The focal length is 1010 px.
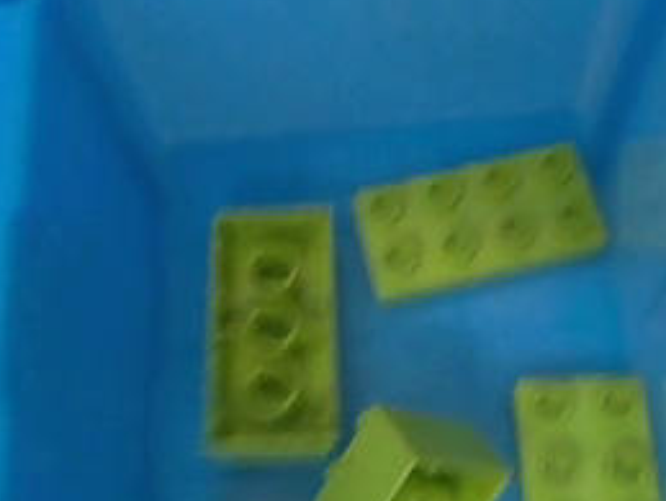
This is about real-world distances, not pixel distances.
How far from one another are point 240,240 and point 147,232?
26 mm

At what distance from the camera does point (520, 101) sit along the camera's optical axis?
0.925ft

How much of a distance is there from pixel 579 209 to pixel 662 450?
2.70 inches

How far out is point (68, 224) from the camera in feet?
0.69

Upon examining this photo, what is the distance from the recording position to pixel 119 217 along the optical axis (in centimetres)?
25.1

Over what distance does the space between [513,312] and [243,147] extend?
0.09 meters

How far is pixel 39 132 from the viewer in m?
0.20

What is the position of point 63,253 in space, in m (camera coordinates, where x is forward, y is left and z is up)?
(0.206, 0.056, 0.000)

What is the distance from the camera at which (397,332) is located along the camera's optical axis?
0.28 meters

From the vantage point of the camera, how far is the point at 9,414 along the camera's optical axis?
6.67 inches

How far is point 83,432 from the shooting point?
0.691 ft

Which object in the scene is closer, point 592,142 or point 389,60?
point 389,60

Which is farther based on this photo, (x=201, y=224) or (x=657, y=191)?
(x=201, y=224)

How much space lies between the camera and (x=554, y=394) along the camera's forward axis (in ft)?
0.85

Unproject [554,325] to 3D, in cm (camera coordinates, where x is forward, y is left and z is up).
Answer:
(27.5, -5.8, -2.0)

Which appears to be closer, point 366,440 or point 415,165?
point 366,440

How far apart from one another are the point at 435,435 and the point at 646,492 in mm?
54
